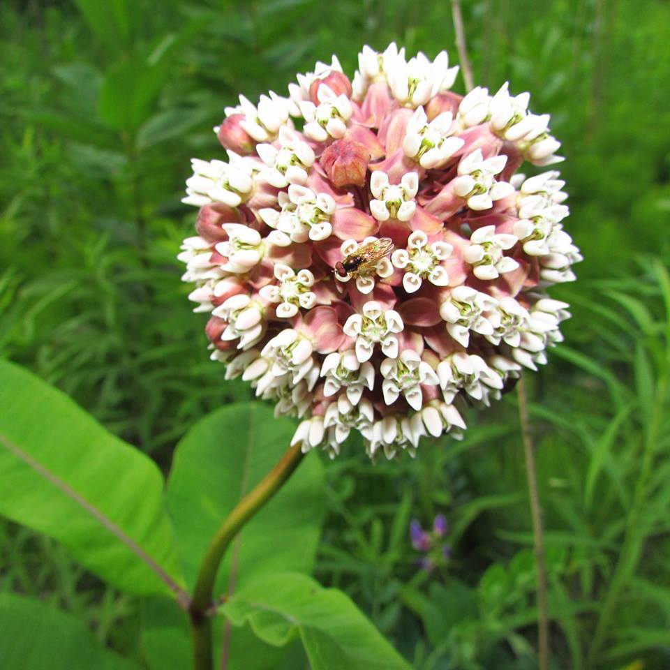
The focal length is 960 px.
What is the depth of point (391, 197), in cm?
15.5
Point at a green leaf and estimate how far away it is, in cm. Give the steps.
Location: (229, 479)
Endpoints: (213, 412), (273, 570)
Span in the image = √((273 - 213)² + (570 - 412)²) = 169 px
Real span ≈ 3.7 cm
Distance from the camera = focal length · real span / span in the image = 960 · 3.7 / 169 = 21.0 cm
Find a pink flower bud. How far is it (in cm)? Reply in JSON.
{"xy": [345, 162], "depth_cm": 15.8}
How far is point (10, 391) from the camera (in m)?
0.184
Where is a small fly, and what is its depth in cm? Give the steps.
Location: (364, 258)
Endpoints: (338, 273), (392, 241)
Span in the image = √((392 - 338)² + (273 - 241)²) = 63 px
Real span ≈ 1.0 cm
Distance from the camera = focal length · real span / span in the image = 960 · 1.0 / 63 = 15.2 cm
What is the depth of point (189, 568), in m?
0.209
